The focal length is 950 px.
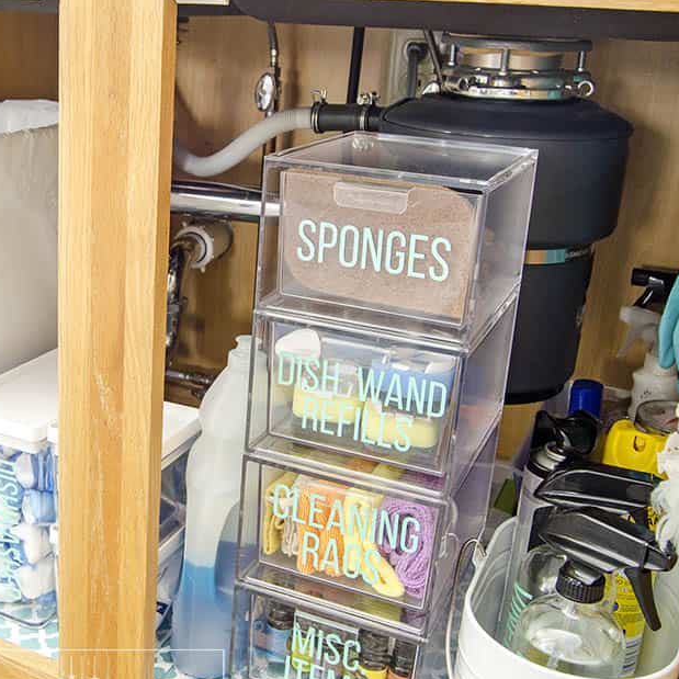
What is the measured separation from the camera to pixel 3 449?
3.50ft

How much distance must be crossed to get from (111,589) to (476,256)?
470mm

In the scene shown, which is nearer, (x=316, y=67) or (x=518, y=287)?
(x=518, y=287)

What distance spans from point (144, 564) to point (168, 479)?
156 millimetres

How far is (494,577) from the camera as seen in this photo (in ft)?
3.15

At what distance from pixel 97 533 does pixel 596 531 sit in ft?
1.50

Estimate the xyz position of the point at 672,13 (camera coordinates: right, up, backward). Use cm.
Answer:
(26, 26, -75)

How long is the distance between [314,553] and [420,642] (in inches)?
5.0

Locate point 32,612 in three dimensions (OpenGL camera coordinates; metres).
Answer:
(-0.35, -0.31, -1.07)

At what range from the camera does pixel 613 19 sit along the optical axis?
754 mm

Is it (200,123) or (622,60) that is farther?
(200,123)

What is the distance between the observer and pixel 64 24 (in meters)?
0.78

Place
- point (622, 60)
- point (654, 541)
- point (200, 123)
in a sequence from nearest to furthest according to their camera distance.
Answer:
point (654, 541), point (622, 60), point (200, 123)

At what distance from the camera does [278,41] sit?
133cm

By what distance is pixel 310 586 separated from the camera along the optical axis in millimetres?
918

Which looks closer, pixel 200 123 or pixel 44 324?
pixel 44 324

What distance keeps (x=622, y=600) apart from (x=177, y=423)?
487 mm

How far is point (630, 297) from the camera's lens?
1264 millimetres

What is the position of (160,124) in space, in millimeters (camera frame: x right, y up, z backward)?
(-145, 174, -769)

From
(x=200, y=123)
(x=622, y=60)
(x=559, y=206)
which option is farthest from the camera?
(x=200, y=123)

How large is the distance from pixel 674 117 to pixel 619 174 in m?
0.26

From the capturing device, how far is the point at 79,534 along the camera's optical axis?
2.97 ft

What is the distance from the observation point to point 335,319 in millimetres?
835
